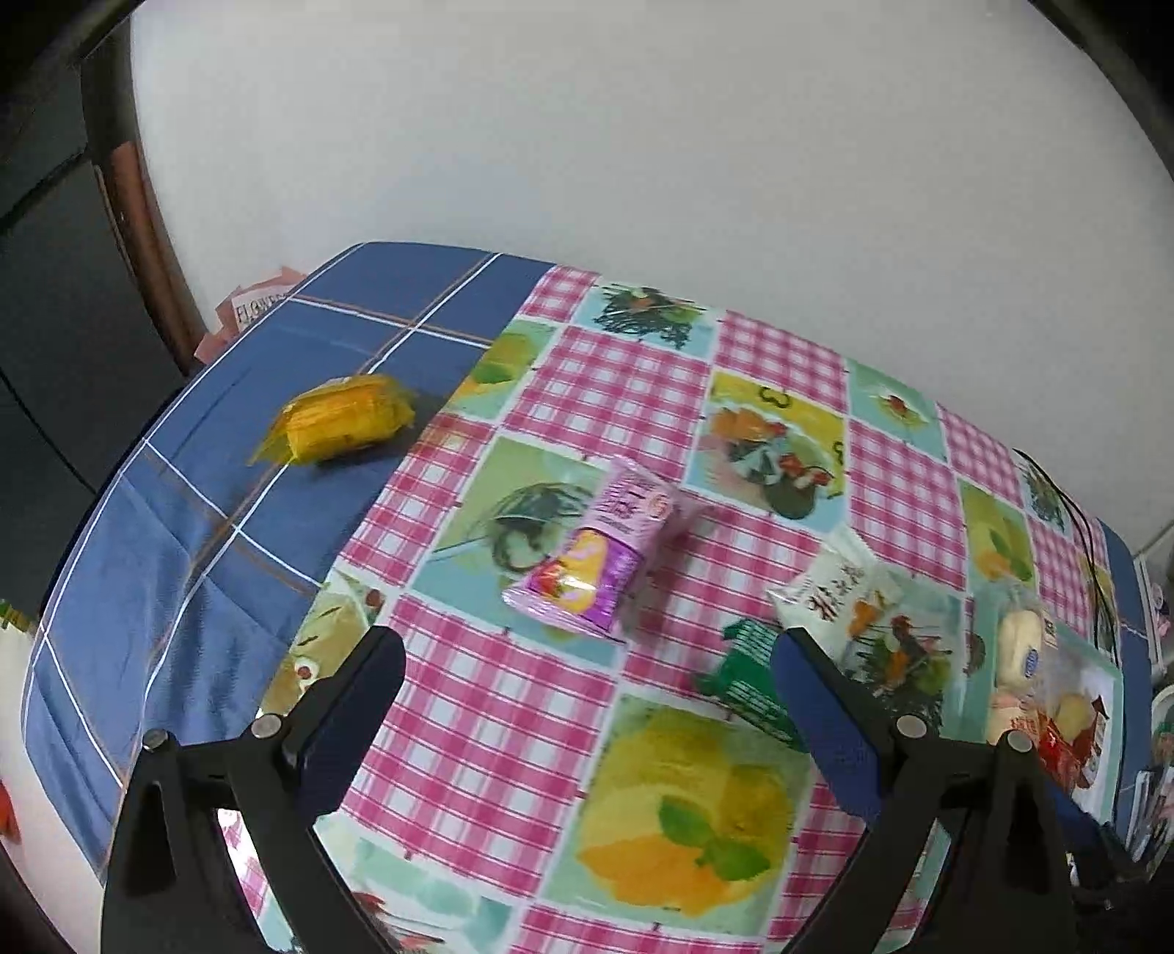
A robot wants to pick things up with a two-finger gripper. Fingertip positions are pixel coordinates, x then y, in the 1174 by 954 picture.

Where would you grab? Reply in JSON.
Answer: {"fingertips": [[562, 524], [663, 588]]}

